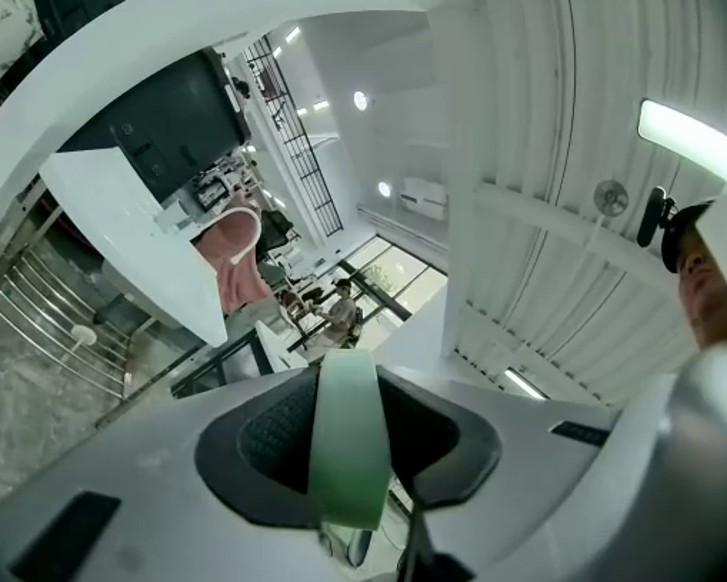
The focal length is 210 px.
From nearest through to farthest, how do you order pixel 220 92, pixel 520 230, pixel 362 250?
pixel 220 92 < pixel 520 230 < pixel 362 250

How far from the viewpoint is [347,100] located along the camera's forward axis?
4632 mm

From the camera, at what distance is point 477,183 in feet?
5.36

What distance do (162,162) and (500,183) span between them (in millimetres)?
2281

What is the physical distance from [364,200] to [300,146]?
306.0cm

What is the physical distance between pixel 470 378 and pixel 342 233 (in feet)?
19.89

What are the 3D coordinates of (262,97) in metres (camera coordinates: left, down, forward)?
(2.554, -4.986, 3.899)

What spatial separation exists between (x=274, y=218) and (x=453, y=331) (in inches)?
134.79

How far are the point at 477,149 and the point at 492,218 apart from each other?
678 millimetres

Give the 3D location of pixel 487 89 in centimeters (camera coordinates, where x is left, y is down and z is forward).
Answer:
(-90.1, -132.5, 100.5)

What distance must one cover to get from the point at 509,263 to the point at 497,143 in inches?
47.03

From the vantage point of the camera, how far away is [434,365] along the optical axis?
180.06 inches

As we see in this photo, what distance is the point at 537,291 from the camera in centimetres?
192.7

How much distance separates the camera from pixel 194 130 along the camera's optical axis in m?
0.61

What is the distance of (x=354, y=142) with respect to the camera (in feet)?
18.30

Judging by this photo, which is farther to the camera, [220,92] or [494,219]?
[494,219]

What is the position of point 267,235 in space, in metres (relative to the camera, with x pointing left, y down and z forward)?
(1.072, -0.615, 2.214)

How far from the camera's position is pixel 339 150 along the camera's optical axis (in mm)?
5833

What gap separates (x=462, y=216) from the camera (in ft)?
6.34

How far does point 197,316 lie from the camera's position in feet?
1.79

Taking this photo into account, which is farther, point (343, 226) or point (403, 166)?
point (343, 226)

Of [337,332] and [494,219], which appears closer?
[494,219]

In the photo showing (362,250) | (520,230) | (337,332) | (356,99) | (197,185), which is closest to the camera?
(520,230)
